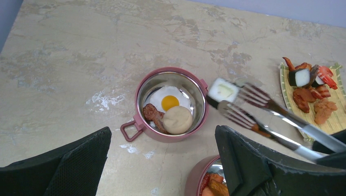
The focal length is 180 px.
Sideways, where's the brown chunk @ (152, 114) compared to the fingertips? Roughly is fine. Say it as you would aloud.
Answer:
Four centimetres left
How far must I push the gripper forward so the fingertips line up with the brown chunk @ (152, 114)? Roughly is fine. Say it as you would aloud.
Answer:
Fourteen centimetres
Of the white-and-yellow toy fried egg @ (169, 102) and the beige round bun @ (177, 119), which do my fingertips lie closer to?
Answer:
The beige round bun
